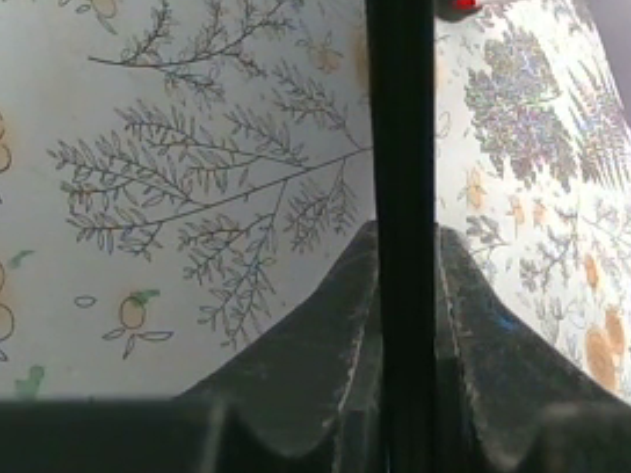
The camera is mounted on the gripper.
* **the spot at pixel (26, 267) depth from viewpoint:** 21.8 cm
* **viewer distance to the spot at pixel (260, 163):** 29.7 cm
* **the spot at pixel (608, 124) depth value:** 64.1 cm
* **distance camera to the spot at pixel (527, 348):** 9.4 cm
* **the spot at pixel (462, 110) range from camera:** 43.7 cm
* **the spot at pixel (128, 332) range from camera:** 23.7 cm
